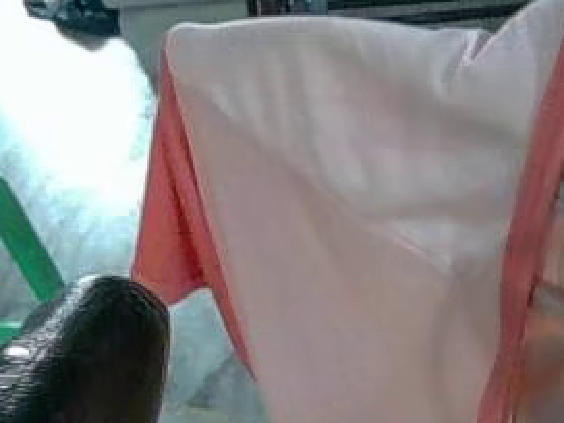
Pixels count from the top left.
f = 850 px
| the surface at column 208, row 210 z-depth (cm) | 37.6 |
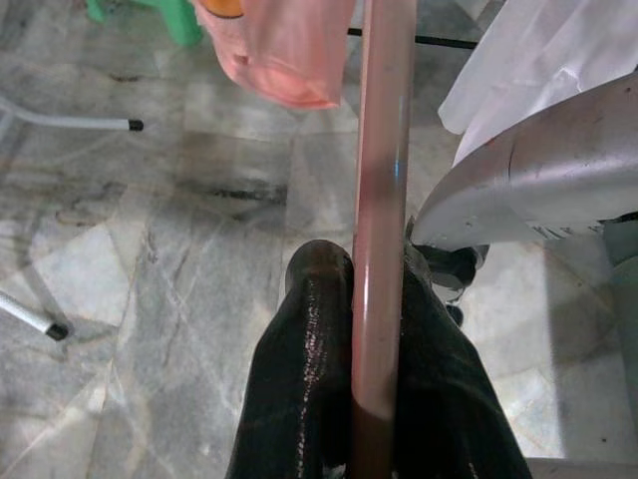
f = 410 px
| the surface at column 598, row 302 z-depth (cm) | 81.2 |
